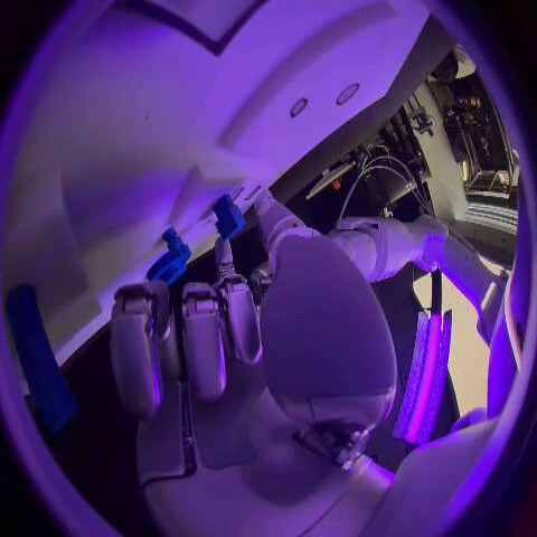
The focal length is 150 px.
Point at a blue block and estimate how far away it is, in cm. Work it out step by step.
Position in the image: (229, 220)
Opposite edges: (218, 199), (235, 233)
Size in the image = √((235 − 218)² + (233 − 199)²) = 38 px
Real size ≈ 3.0 cm
Distance = focal length × real size / size in the image = 150 × 3.0 / 38 = 11.8 cm
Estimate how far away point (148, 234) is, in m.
0.09
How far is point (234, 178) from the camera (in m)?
0.11
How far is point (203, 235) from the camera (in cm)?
20.3
